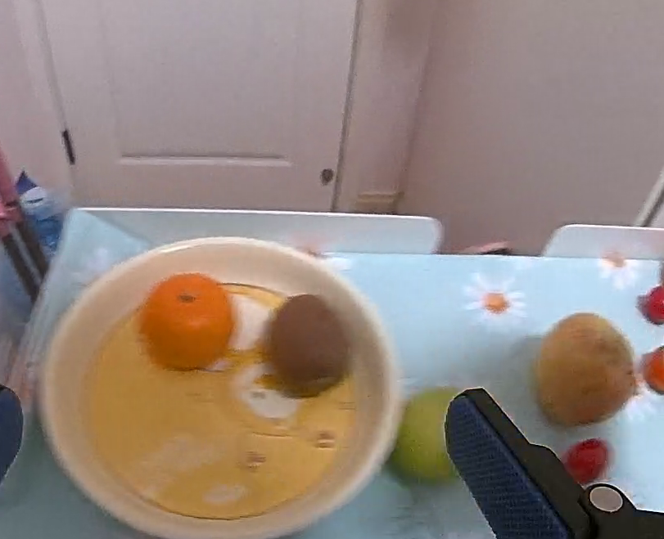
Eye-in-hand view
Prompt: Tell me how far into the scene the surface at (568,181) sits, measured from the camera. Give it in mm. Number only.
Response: 641

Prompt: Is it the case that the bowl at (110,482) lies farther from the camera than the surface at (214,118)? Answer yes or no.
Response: No.

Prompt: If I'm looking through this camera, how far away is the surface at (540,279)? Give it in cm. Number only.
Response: 38.9

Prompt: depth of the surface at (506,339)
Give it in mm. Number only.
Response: 348

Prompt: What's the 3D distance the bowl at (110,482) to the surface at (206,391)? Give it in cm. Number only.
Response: 8.1

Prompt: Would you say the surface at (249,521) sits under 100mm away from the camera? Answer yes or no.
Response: No.

